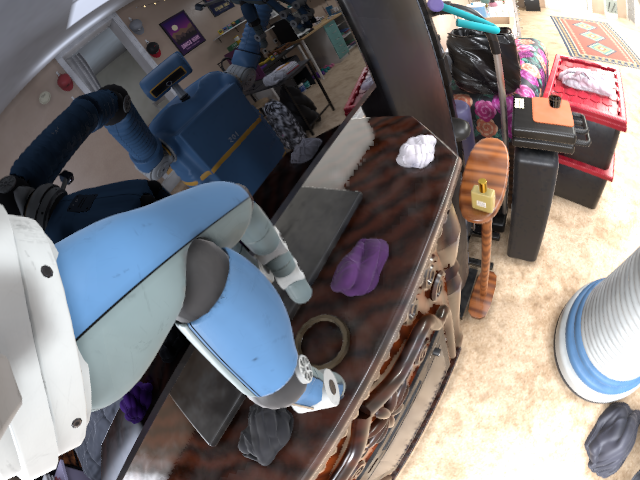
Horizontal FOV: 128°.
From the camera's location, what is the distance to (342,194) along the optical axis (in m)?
0.416

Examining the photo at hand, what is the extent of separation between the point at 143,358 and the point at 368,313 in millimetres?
255

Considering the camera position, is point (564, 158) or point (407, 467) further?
point (564, 158)

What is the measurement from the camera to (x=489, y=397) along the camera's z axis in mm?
1026

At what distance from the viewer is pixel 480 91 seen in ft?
3.446

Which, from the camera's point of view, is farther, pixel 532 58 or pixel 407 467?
pixel 532 58

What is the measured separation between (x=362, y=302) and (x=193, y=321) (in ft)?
0.761

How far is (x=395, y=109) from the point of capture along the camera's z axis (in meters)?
0.559

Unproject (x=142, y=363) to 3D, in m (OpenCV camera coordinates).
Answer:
(-0.058, 0.040, 0.074)

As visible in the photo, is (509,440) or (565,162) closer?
(509,440)

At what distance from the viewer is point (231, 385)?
305mm

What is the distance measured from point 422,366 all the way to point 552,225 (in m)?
1.372

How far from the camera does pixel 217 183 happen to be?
0.165 m

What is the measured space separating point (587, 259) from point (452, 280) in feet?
3.981

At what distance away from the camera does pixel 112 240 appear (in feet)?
0.247

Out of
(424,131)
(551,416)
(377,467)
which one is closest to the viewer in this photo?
(424,131)

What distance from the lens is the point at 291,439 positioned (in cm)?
24.8

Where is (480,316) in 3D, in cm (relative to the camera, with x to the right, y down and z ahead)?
(81.2, 38.7, 125.3)

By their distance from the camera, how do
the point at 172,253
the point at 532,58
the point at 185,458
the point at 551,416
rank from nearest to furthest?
the point at 172,253 → the point at 185,458 → the point at 551,416 → the point at 532,58

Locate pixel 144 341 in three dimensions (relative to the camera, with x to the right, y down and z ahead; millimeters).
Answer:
(-55, 32, 74)

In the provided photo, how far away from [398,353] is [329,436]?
29.3cm

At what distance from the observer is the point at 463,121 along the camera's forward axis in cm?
86.7

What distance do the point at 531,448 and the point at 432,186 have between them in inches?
52.64
